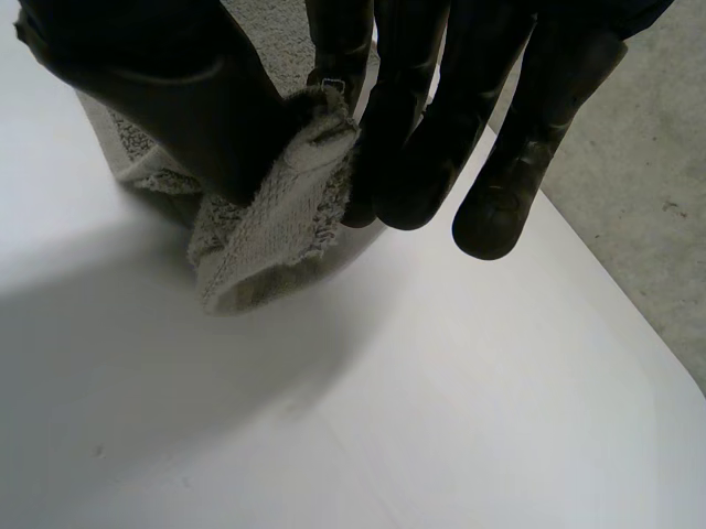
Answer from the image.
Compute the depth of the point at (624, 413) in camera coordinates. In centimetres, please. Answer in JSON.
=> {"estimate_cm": 34.5}
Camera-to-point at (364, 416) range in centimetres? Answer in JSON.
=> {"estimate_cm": 18.0}
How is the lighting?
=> It is somewhat dim and uneven, with a soft shadow across the white surface.
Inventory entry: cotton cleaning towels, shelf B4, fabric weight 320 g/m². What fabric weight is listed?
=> 320 g/m²
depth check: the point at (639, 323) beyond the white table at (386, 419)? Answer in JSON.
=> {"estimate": true}
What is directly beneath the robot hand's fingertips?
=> A smooth white surface
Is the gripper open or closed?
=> It looks partly closed, with the thumb and a finger pinching the cloth.
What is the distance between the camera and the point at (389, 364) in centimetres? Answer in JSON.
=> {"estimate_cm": 20.5}
